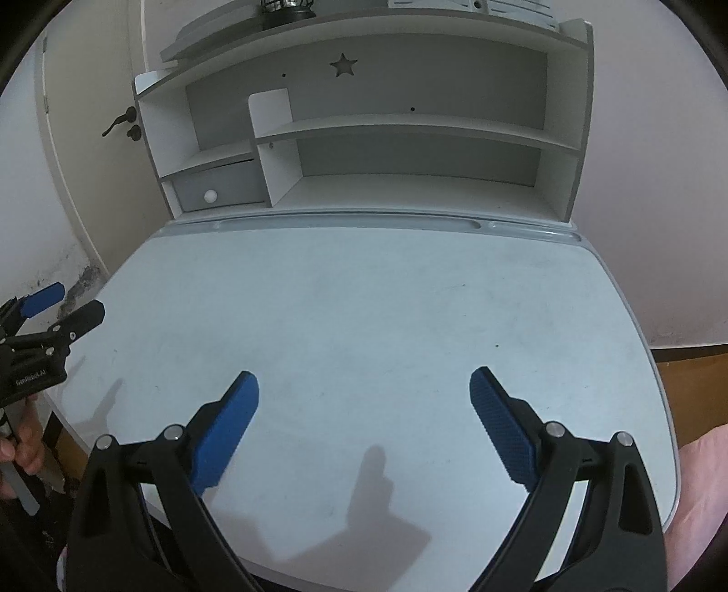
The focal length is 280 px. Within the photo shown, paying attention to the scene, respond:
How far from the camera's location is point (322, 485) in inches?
5.82

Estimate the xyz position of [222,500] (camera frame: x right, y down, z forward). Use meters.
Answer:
(-0.098, 0.138, 0.135)

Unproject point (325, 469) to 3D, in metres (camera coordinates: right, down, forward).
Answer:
(-0.027, 0.110, 0.156)

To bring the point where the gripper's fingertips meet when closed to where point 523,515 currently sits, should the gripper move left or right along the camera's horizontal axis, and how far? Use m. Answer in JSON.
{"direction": "right", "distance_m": 0.033}

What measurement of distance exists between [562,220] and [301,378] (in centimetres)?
43.5

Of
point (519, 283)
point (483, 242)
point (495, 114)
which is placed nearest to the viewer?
point (519, 283)

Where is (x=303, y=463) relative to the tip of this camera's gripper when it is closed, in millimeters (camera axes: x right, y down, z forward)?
(-43, 72, 30)

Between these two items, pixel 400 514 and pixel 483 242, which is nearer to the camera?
pixel 400 514

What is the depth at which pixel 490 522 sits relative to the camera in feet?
0.384

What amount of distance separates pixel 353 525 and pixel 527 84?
0.621 metres

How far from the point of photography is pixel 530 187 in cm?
45.0

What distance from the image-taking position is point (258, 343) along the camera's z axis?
0.236 metres

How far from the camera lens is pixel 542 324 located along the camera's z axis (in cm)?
22.2

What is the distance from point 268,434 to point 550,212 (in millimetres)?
487

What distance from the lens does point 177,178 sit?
16.24 inches

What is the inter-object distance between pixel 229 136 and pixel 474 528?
71.3cm

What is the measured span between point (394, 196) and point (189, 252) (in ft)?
1.107

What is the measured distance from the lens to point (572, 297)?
241 mm

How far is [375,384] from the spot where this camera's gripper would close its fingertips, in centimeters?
7.6

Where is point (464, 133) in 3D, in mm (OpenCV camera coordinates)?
(128, -218, 304)

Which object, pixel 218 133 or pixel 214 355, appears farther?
pixel 218 133

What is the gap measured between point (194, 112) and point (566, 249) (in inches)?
29.92

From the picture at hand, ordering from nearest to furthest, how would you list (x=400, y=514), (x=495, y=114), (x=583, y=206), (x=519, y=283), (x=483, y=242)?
(x=400, y=514) < (x=519, y=283) < (x=483, y=242) < (x=495, y=114) < (x=583, y=206)

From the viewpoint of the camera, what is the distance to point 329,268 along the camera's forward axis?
0.304 metres

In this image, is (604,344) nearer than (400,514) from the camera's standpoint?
No

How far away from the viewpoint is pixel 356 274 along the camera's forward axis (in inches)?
11.47

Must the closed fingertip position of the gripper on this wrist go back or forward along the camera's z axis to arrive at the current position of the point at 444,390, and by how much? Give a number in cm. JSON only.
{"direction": "forward", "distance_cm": 6.2}
